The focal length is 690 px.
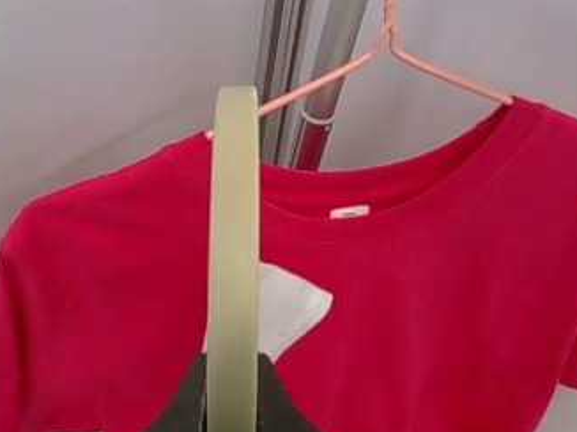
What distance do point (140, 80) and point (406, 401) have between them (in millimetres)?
316

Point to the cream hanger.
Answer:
(236, 211)

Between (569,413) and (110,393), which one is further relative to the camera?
(569,413)

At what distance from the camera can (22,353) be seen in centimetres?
43.7

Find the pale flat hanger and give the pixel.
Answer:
(236, 262)

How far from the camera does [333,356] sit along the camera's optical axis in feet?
1.532

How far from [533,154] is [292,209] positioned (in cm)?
14.6

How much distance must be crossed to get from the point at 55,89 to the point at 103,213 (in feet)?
0.392

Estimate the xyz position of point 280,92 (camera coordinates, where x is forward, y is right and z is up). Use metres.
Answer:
(0.697, -0.009, 0.120)

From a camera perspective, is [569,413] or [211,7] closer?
[211,7]

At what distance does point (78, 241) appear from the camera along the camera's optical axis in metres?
0.391

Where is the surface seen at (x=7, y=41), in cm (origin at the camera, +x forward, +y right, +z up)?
(40.5, -16.5, 10.2)

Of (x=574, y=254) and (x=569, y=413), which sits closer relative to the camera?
(x=574, y=254)

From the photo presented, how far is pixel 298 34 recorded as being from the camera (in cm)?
65.9

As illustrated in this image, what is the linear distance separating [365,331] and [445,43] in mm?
259

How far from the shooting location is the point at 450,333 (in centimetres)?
51.1

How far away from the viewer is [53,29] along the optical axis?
1.410 feet

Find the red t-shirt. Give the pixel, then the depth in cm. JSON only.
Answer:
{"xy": [377, 333], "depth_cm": 47.3}

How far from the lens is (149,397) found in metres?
0.473

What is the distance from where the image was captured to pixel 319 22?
25.67 inches
